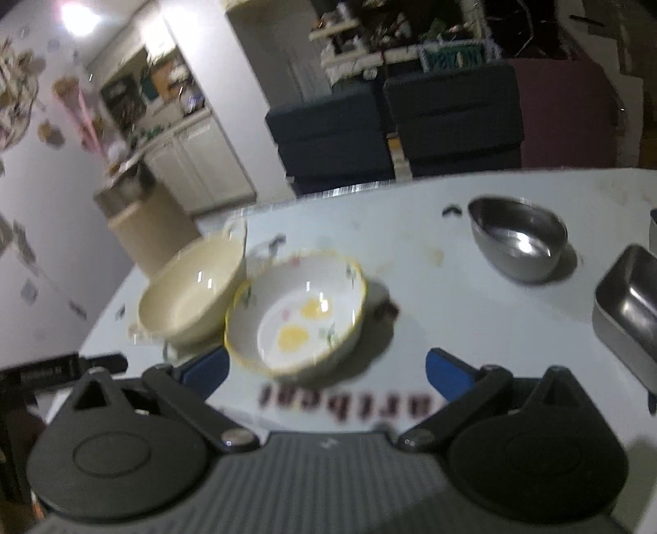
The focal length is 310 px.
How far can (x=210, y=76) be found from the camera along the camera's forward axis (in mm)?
1618

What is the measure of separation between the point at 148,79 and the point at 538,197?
134.24 inches

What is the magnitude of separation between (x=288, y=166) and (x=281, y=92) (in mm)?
1340

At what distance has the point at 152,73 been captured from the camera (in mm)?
2041

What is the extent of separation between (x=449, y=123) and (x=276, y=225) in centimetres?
56.9

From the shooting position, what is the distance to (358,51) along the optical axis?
4.717ft

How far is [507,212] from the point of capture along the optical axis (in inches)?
10.61

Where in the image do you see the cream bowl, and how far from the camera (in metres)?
[192,287], 0.425 metres

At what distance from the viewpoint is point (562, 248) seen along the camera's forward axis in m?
0.21

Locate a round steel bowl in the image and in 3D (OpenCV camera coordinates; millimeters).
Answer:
[519,238], at (195, -47, 267)

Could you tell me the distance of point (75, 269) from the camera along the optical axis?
73.9 centimetres

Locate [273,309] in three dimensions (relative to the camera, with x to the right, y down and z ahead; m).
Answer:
(-0.063, 0.028, 0.328)

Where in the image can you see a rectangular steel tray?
(628, 304)

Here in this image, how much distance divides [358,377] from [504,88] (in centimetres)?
80.8

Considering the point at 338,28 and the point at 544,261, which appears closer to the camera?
the point at 544,261

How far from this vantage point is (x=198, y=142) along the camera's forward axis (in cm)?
206.6

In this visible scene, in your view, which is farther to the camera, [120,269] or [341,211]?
[120,269]

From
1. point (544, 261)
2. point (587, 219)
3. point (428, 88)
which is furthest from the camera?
point (428, 88)

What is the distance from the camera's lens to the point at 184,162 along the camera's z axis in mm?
2233

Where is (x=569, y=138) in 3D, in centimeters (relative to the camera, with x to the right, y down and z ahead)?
(130.0, -79.3, 112.0)
